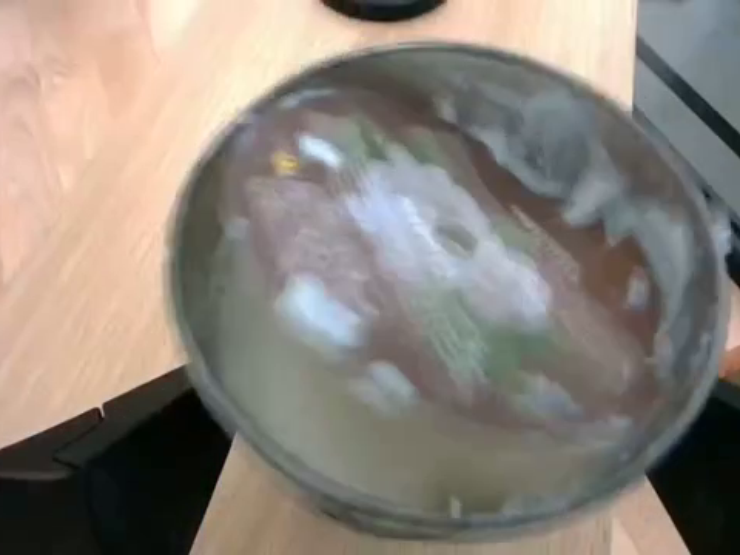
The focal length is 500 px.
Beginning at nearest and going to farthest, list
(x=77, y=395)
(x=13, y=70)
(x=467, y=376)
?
(x=467, y=376), (x=77, y=395), (x=13, y=70)

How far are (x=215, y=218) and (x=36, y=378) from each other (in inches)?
4.63

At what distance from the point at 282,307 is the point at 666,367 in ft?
0.163

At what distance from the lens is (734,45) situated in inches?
67.93

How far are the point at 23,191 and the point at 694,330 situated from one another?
42.4cm

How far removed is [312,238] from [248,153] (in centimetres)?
1.7

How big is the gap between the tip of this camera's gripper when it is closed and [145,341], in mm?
93

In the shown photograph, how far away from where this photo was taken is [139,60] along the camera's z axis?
425mm

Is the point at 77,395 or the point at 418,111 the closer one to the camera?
the point at 418,111

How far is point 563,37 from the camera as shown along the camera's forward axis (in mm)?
221

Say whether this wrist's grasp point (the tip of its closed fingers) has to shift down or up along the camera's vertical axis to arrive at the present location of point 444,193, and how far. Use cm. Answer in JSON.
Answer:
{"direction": "up", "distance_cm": 3.2}

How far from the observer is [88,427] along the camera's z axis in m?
0.068

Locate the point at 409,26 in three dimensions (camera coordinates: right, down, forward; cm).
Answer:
(1.8, -11.3, 22.4)

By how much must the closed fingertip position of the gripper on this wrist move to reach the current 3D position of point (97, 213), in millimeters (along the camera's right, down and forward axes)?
(-109, -42, 68)

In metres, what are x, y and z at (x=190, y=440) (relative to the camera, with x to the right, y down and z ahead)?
(-0.030, 0.027, 0.083)

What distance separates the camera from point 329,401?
0.061m

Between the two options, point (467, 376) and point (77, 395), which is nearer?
point (467, 376)

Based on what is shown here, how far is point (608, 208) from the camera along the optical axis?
7.0 centimetres

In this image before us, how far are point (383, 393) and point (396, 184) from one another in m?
0.031

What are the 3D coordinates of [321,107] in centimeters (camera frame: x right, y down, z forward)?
(-0.8, -2.7, 7.8)

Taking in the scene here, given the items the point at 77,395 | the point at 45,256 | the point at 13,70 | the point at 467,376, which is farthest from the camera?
the point at 13,70

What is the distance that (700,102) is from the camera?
1.594m

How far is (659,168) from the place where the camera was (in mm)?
69

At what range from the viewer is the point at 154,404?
0.246ft

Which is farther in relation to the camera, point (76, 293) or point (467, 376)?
point (76, 293)

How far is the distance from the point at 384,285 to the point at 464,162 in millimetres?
24

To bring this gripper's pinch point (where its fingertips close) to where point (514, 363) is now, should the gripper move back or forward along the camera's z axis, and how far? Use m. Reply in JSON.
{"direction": "back", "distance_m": 0.048}
